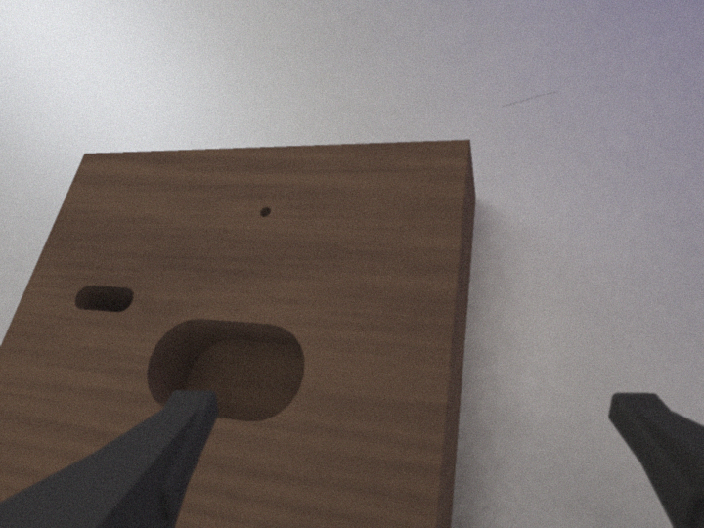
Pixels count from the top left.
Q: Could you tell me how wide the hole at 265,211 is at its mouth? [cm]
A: About 0.5 centimetres
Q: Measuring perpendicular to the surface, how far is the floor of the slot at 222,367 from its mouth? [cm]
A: About 2.9 centimetres
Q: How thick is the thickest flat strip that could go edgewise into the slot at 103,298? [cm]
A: About 1.1 centimetres
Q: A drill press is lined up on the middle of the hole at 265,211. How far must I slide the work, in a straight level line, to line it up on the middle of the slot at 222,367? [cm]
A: About 6.6 centimetres
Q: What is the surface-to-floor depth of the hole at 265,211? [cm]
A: About 0.4 centimetres
